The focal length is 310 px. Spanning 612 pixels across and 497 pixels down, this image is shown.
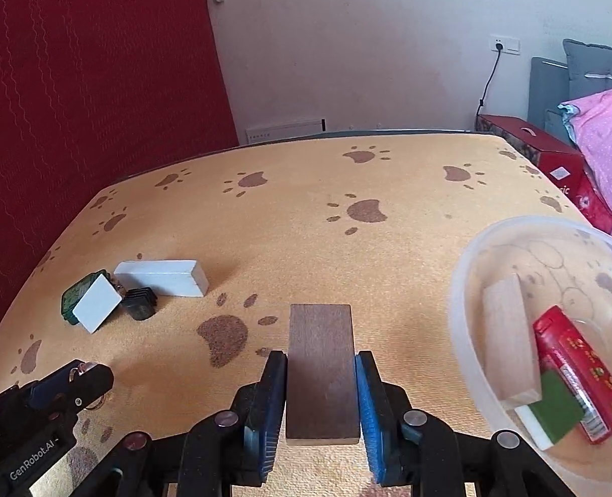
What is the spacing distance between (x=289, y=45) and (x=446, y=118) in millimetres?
839

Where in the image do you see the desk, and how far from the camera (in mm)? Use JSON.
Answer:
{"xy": [300, 206], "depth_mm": 323}

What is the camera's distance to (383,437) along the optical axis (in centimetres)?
6.6

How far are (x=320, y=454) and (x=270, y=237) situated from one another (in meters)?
0.197

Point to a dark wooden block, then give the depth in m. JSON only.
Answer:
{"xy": [320, 372], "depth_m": 0.110}

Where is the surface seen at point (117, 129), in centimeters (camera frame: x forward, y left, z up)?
(61.8, 46.1, 30.2)

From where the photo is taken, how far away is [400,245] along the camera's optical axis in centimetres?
25.5

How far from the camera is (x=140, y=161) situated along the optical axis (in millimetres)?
720

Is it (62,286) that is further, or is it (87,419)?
(62,286)

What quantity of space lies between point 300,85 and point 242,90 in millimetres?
292

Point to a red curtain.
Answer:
(45,126)

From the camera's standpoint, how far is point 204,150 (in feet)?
3.711

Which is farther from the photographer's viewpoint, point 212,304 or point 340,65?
point 340,65

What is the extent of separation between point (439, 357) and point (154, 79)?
3.296ft

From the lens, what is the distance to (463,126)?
1351 millimetres

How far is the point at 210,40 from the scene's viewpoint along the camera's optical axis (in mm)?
1182

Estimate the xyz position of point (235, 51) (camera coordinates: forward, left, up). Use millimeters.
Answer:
(1263, 351, 967)

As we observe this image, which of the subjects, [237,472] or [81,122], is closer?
[237,472]

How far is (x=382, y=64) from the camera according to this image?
1249mm

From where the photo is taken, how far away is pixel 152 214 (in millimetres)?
380
